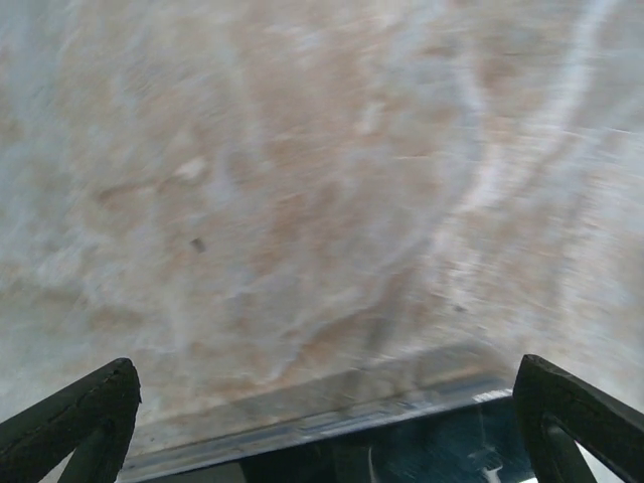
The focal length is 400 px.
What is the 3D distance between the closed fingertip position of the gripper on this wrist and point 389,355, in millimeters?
30

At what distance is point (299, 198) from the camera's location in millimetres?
116

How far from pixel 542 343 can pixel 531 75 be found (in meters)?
0.080

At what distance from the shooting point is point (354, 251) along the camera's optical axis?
0.117m

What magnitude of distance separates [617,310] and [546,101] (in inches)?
2.62

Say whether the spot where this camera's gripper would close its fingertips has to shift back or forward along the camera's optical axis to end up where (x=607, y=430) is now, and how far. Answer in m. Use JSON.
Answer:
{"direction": "back", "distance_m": 0.030}

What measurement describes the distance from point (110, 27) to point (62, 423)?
106 mm

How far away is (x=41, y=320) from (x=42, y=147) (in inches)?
2.02

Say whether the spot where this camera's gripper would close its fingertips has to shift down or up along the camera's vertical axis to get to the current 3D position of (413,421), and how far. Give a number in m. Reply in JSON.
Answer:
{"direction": "down", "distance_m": 0.021}

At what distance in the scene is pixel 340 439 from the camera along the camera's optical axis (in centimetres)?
11.8

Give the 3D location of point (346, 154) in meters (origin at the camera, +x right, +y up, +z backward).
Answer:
(0.008, 0.026, -0.116)

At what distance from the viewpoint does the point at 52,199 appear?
11.5cm

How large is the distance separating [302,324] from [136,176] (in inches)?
2.58

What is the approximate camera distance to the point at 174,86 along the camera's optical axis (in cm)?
11.4

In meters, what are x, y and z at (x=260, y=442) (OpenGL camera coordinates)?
(-0.018, -0.059, -0.117)

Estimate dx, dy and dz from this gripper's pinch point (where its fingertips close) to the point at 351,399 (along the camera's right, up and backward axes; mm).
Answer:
(8, -14, -23)

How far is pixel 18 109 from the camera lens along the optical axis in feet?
0.375

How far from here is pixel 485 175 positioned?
0.381 feet

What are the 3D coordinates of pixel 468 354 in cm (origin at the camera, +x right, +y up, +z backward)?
(4.4, -3.4, -11.8)

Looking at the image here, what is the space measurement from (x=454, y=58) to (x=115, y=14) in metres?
0.100

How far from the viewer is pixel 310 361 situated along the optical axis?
118 millimetres

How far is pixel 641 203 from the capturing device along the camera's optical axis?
4.60 inches
